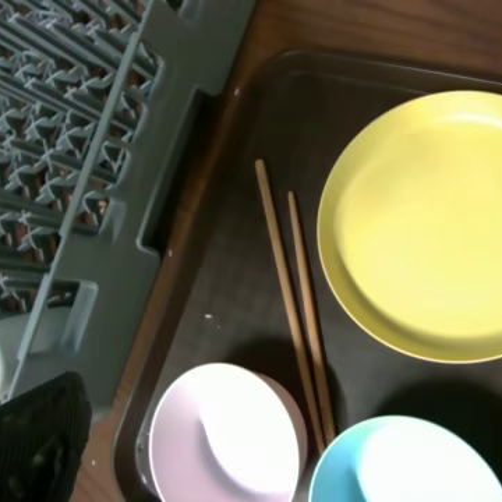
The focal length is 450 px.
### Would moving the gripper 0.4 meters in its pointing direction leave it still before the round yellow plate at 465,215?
no

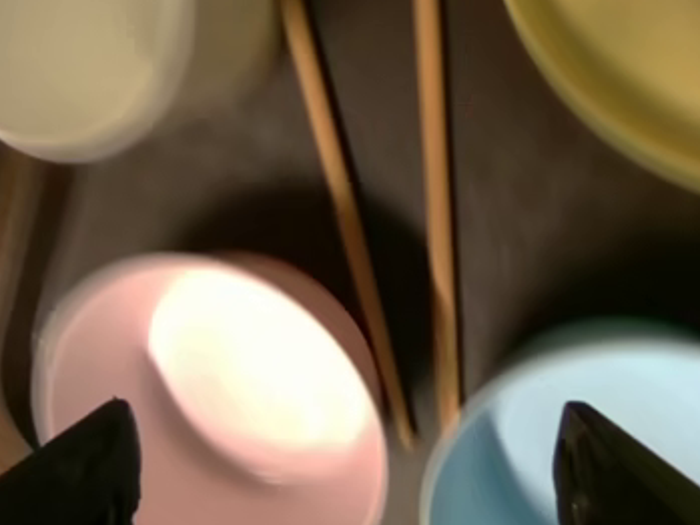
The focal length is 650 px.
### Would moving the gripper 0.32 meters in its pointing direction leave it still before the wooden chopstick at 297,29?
no

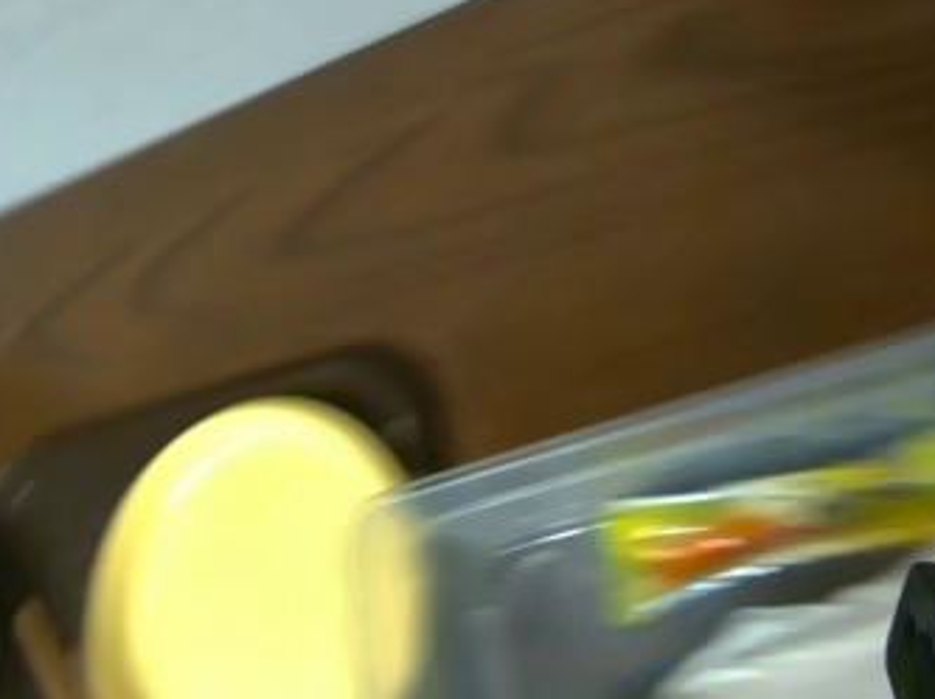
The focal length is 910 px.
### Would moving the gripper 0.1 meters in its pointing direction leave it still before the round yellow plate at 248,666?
yes

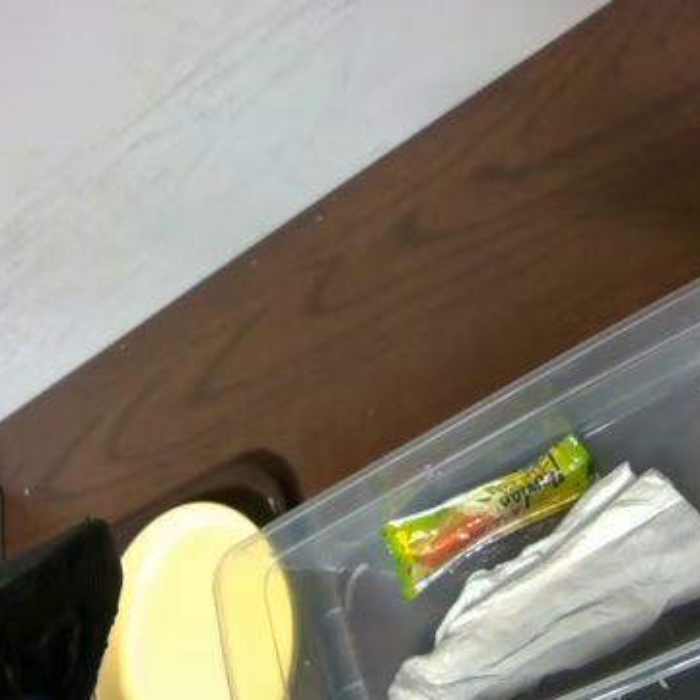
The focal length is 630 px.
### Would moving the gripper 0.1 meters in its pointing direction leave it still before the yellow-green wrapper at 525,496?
yes

